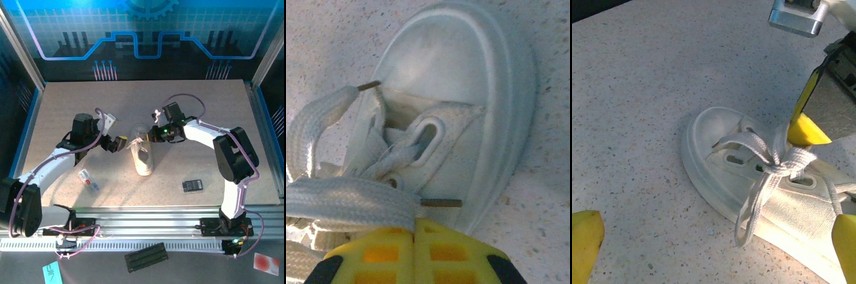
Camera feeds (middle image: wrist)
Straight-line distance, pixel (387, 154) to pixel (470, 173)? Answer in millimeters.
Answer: 38 millimeters
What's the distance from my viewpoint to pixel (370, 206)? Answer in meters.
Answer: 0.079 meters
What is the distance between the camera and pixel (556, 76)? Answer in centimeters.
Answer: 12.2 centimeters
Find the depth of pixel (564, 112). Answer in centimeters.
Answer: 12.0 centimeters
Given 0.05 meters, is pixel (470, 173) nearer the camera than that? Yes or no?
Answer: No
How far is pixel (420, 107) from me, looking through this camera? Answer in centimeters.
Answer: 10.7 centimeters
